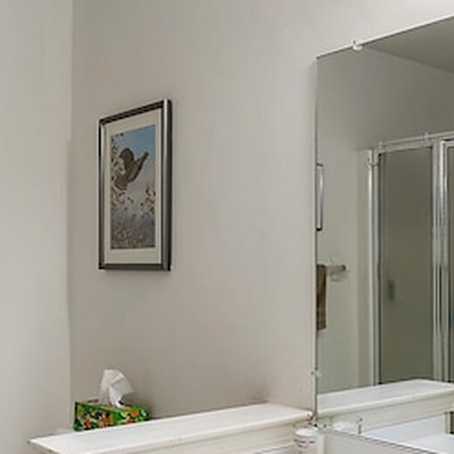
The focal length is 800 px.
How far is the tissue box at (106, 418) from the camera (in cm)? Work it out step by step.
Endpoints: (73, 417), (149, 412)
Actual span ~ 22.8 cm
Span in pixels = sqrt((149 - 73)**2 + (417 - 412)**2) = 76 px
Depth = focal length * actual span / span in pixels = 800 * 22.8 / 76 = 240.0 cm
